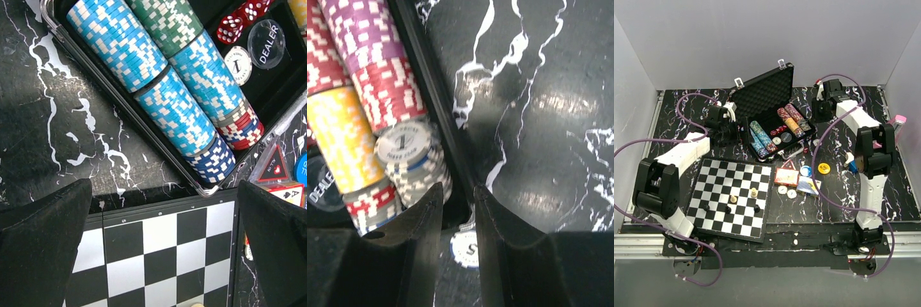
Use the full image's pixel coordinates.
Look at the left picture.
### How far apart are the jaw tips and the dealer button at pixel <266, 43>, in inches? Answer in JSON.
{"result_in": 8.2}

